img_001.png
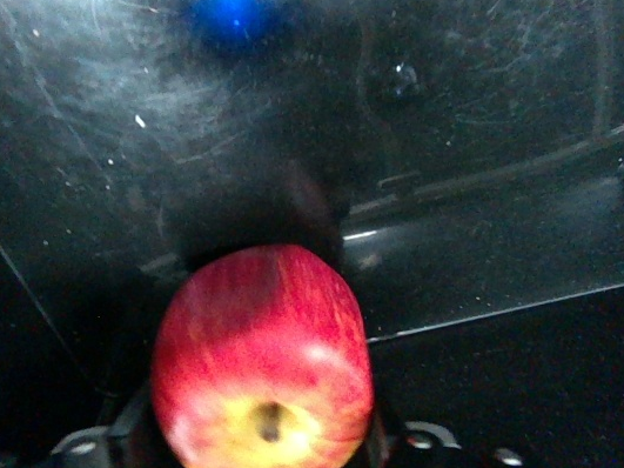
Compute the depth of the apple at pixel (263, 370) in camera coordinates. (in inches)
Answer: around 4.6 inches
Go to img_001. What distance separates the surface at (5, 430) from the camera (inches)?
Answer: around 6.1 inches
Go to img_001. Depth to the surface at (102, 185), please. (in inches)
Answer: around 5.9 inches
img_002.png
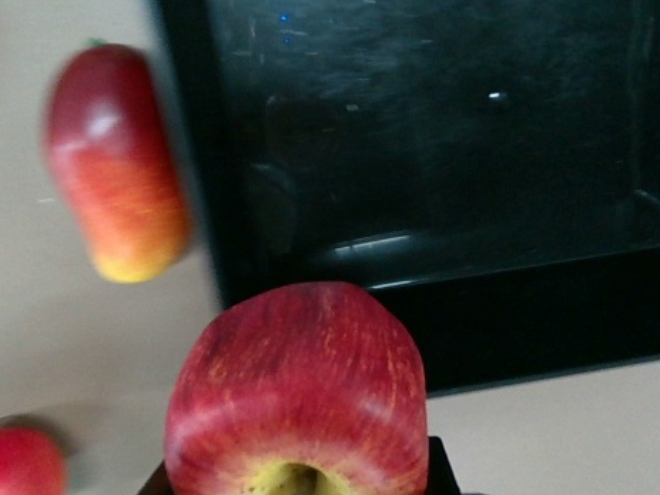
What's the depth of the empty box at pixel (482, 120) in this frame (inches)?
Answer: around 12.4 inches
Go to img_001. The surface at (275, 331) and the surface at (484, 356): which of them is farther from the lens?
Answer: the surface at (484, 356)
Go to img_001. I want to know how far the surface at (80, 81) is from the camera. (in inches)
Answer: around 5.2 inches
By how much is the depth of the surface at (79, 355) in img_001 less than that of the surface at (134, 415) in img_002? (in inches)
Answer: 7.4 inches
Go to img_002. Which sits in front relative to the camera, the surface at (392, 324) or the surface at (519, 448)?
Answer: the surface at (392, 324)
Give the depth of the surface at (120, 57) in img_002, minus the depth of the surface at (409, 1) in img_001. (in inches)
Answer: 4.9 inches
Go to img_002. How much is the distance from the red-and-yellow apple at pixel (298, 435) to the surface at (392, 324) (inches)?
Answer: around 1.6 inches
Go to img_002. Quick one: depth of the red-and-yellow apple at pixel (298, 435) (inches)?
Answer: around 4.5 inches
